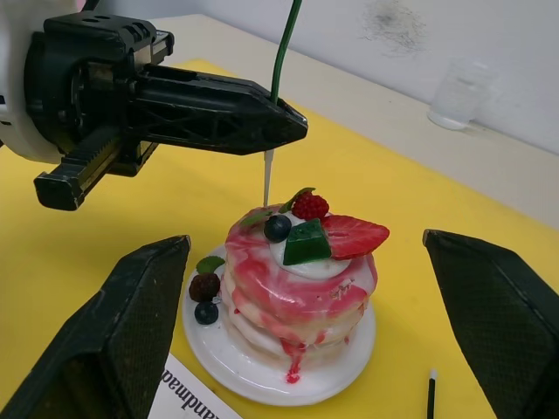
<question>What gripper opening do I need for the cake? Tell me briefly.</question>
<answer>Close to 8.1 centimetres.</answer>
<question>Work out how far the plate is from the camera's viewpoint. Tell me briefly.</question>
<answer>About 18.3 centimetres.</answer>
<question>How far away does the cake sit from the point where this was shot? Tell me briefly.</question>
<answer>About 16.2 centimetres from the camera.</answer>
